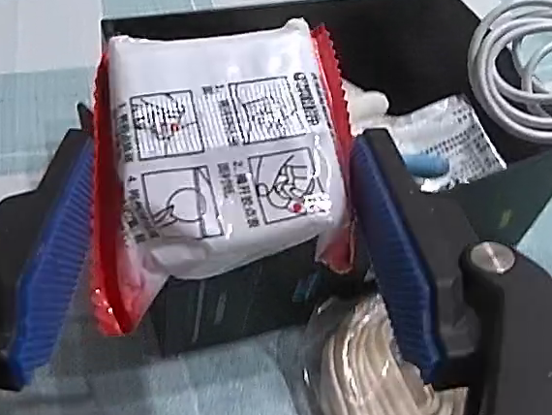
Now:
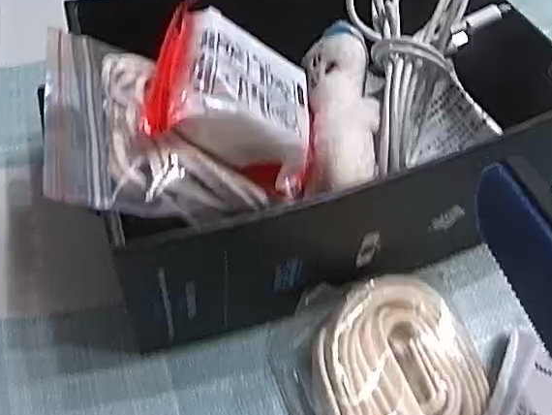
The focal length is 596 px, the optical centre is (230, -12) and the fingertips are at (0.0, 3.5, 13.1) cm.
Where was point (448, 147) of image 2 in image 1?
[460, 178]
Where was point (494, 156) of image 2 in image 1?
[499, 189]
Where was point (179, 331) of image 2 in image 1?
[202, 336]
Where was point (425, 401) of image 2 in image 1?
[422, 405]
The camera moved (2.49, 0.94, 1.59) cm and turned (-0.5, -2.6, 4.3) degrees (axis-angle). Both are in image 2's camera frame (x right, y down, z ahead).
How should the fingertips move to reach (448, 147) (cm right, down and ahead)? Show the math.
Same point in image 1: (460, 178)
Lens distortion: too large to triangulate
Depth by eye ~ 20.3 cm
Right of the camera ~ 8.0 cm
Down from the camera ~ 5.8 cm
From the fingertips = (right, down, depth) - fingertips = (8.0, 5.8, 20.3) - (0.0, 3.5, 13.1) = (8.0, 2.3, 7.2) cm
Between the fingers? no
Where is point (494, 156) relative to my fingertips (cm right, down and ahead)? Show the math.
Same point in image 1: (499, 189)
Lens distortion: too large to triangulate
Depth by eye ~ 17.7 cm
Right of the camera ~ 8.7 cm
Down from the camera ~ 5.5 cm
From the fingertips = (right, down, depth) - fingertips = (8.7, 5.5, 17.7) - (0.0, 3.5, 13.1) = (8.7, 2.0, 4.6) cm
Between the fingers? no
